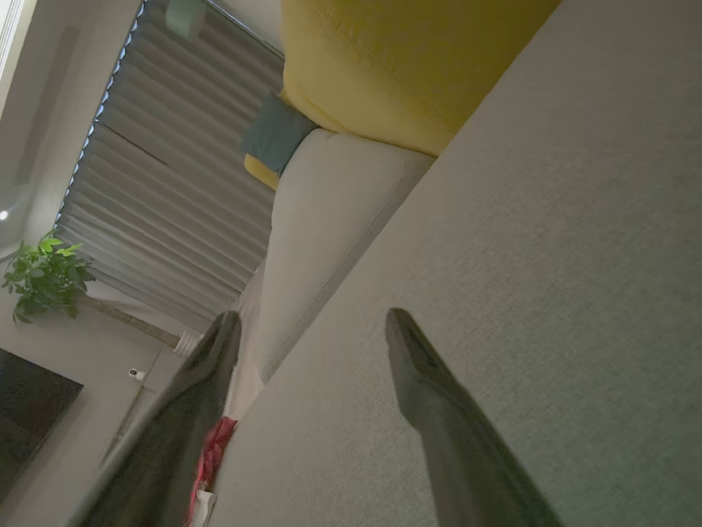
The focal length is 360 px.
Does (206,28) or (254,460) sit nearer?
(254,460)

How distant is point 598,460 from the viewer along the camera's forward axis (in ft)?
0.470

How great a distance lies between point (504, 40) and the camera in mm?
503

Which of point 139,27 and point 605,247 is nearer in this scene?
point 605,247

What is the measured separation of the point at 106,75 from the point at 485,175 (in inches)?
157.74

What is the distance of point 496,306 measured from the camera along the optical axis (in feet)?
0.729

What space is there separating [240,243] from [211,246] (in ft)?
1.032

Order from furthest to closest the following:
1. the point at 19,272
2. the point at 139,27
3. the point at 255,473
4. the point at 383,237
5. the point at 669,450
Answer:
the point at 139,27 > the point at 19,272 > the point at 383,237 > the point at 255,473 > the point at 669,450

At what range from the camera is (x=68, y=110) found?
315.0cm

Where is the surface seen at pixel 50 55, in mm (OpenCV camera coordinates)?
(-2387, -1675, 2660)

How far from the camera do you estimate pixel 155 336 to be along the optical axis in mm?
3380

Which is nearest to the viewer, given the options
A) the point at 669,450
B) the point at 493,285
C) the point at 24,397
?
the point at 669,450

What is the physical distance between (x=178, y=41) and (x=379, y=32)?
11.723 feet

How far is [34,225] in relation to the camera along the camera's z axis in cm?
341.1

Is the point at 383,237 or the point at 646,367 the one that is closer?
the point at 646,367

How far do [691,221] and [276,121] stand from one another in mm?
2771

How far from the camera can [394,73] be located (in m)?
0.522

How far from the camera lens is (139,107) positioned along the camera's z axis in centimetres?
330.8

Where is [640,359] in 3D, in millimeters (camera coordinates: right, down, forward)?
(115, 38, 152)

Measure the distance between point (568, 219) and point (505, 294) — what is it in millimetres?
53

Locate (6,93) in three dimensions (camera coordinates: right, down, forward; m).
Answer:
(-2.457, -1.239, 2.330)

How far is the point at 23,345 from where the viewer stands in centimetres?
253.4

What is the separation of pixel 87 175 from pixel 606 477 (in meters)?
4.386
